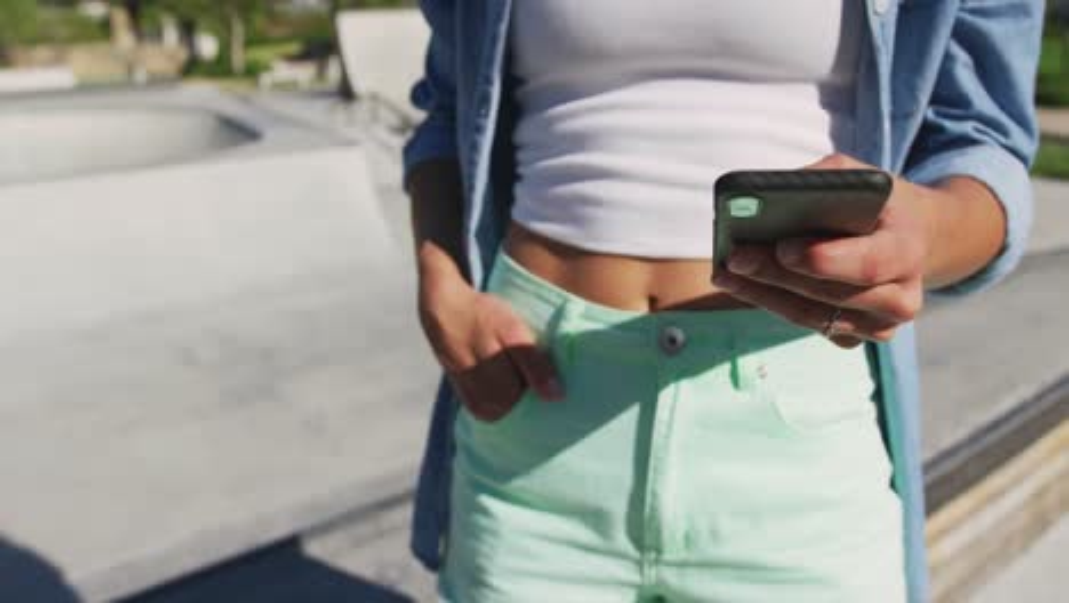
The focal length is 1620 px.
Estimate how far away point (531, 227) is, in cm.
132.2
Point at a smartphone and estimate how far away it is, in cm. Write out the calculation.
Pixel: (796, 206)
Opposite edges: (713, 215), (889, 193)
Span in the image = √((889 - 713)² + (215 - 193)²) = 177 px
Real span ≈ 10.8 cm
Distance = focal length · real span / span in the image = 1620 · 10.8 / 177 = 98.8 cm
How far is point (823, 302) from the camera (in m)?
1.054
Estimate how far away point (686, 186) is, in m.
1.237
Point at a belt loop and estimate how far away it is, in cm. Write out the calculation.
Pixel: (563, 330)
Opposite edges: (558, 368), (569, 298)
Span in the image = √((569 - 558)² + (368 - 298)²) = 71 px
Real span ≈ 5.6 cm
Distance = focal length · real span / span in the image = 1620 · 5.6 / 71 = 127.8 cm
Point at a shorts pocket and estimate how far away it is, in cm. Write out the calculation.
Pixel: (809, 384)
Opposite edges: (741, 371), (871, 396)
Span in the image = √((871 - 741)² + (396 - 371)²) = 132 px
Real span ≈ 10.1 cm
Distance = focal length · real span / span in the image = 1620 · 10.1 / 132 = 124.0 cm
